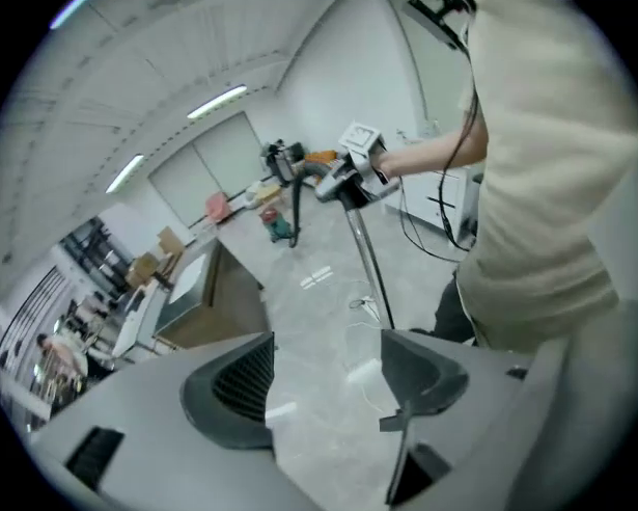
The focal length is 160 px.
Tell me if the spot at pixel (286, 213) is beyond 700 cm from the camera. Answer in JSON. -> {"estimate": false}
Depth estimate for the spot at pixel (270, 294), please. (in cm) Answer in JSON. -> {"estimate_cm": 164}
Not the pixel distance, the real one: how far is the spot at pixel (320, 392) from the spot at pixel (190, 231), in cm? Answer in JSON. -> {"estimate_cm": 578}
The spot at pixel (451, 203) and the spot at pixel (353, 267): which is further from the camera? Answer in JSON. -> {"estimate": "spot at pixel (353, 267)"}
